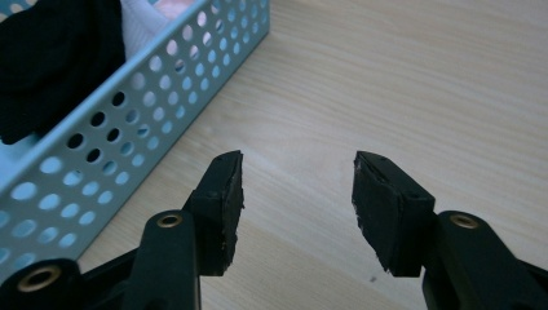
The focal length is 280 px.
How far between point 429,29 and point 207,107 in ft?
0.730

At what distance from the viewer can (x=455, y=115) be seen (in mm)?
219

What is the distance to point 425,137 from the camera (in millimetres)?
210

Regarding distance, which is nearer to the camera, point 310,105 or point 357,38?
point 310,105

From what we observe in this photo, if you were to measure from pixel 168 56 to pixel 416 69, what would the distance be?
0.666 ft

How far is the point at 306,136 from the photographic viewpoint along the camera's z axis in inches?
8.47

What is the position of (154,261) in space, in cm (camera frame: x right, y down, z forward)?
(-2.4, 2.1, 5.5)

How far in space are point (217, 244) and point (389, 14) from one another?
29.5cm

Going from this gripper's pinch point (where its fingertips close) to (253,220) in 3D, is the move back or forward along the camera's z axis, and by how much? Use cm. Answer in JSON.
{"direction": "forward", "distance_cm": 7.3}

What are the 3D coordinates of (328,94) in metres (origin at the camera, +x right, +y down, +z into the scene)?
(0.046, -0.050, 0.233)

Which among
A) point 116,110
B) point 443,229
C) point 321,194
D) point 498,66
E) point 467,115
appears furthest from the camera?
point 498,66

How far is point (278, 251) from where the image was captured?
0.175 metres

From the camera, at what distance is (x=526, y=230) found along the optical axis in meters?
0.175

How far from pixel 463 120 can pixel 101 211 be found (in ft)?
0.869

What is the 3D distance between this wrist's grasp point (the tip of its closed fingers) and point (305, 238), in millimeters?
82

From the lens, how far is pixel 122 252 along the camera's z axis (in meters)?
0.178

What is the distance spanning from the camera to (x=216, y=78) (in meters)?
0.224

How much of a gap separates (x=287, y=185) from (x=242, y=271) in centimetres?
6.3

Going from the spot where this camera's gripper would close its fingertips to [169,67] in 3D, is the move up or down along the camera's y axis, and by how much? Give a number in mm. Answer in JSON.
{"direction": "up", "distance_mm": 60}

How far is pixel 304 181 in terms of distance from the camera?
0.647 feet

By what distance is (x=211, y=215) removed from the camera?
0.235 feet

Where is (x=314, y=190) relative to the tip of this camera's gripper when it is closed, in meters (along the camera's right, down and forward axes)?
(0.020, 0.018, 0.081)

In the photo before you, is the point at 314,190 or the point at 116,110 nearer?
the point at 116,110

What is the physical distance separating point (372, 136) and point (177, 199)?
0.150 m

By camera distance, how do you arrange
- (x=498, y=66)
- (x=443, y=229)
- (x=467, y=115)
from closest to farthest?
(x=443, y=229), (x=467, y=115), (x=498, y=66)

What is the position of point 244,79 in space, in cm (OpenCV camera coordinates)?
(-2.5, -6.6, 24.5)

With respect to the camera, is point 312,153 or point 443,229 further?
point 312,153
